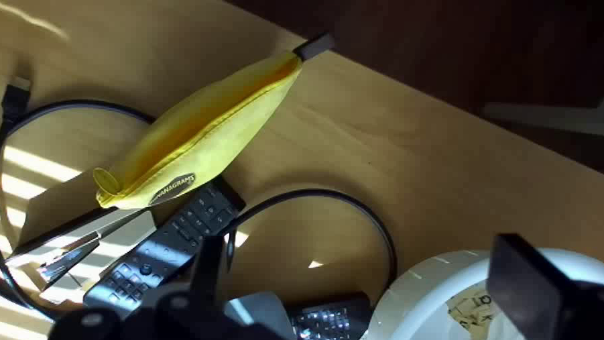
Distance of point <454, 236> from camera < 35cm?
nope
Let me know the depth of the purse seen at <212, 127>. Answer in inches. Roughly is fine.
It's roughly 16in from the lens.
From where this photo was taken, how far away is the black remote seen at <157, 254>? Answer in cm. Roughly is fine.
Around 46cm.
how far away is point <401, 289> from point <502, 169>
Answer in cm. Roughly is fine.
approx 19cm
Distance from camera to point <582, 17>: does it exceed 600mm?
yep
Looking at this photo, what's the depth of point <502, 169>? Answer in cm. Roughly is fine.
It's 55cm away.
